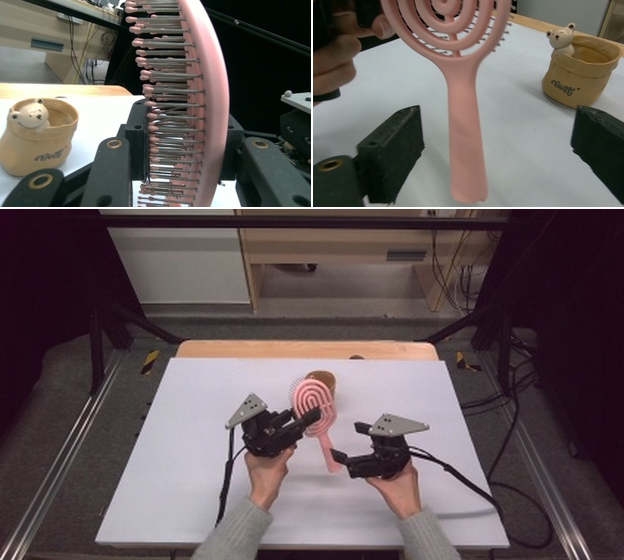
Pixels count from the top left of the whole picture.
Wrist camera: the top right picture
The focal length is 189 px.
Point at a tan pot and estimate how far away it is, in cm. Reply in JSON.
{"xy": [580, 71], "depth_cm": 22.1}
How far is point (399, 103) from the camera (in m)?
0.312
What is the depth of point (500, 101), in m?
0.291
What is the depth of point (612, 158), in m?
0.074
